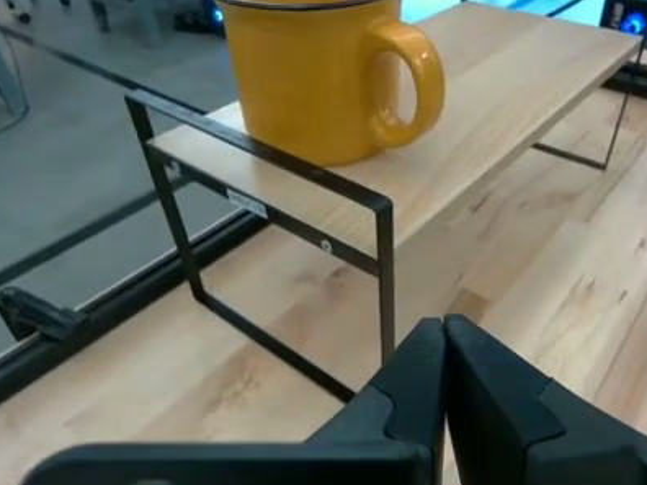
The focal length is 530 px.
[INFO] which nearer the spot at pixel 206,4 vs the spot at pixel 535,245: The spot at pixel 535,245.
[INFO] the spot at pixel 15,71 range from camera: 3.21 meters.
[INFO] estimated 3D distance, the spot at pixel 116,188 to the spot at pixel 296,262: 1.88 meters.
